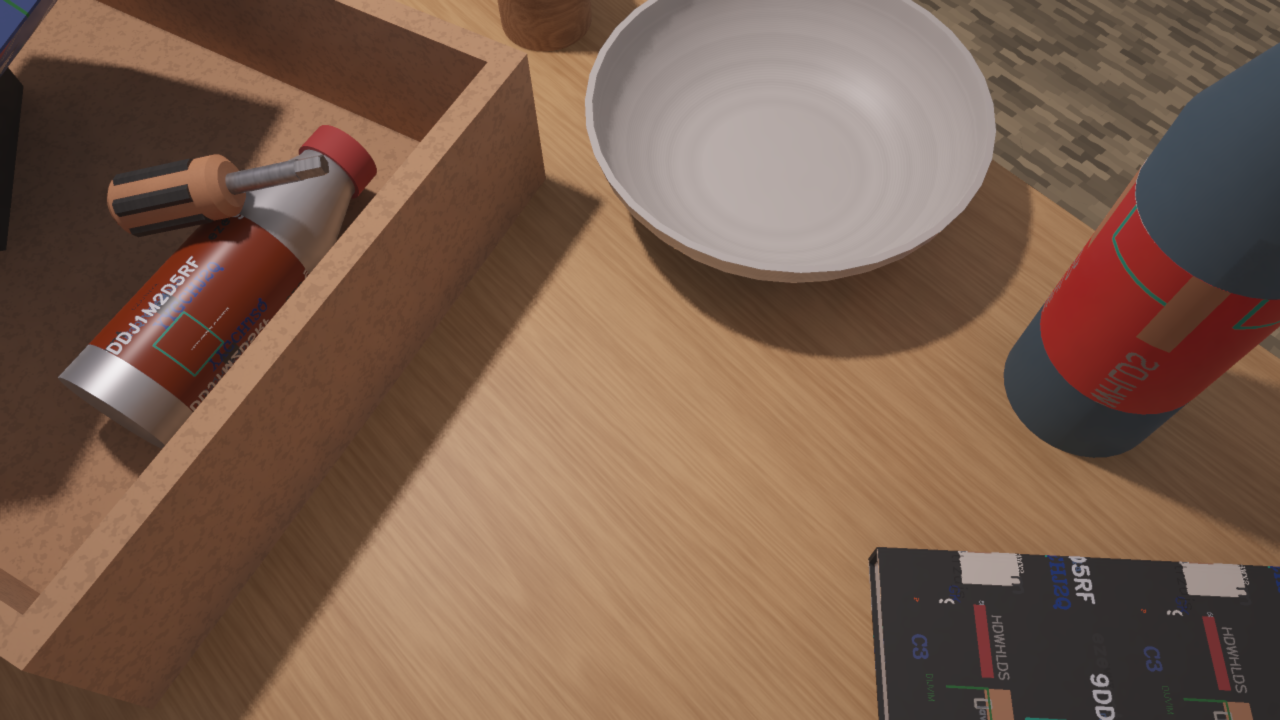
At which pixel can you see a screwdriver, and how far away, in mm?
[196,191], 335 mm

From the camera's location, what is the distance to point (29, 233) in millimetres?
408

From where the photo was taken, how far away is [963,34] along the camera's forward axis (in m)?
1.432

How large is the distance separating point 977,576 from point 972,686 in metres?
0.037

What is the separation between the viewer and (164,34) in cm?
46.5

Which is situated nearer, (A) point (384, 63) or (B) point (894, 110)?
(A) point (384, 63)

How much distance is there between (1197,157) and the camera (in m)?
0.244

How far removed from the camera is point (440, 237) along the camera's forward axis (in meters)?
0.357

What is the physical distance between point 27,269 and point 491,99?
222 millimetres

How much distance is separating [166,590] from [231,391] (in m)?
0.067

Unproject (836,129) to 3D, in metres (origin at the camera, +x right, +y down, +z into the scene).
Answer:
(0.091, -0.107, 0.430)

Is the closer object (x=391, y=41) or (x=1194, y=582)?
(x=1194, y=582)

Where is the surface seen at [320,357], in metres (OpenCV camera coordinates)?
(-0.109, -0.001, 0.317)

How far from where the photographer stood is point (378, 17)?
367 millimetres

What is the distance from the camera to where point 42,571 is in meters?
0.336

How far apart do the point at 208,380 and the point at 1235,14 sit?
164.5cm

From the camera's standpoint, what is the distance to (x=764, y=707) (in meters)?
0.315

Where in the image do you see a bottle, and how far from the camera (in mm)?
(217, 296), 343 mm

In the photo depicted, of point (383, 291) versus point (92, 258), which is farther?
point (92, 258)
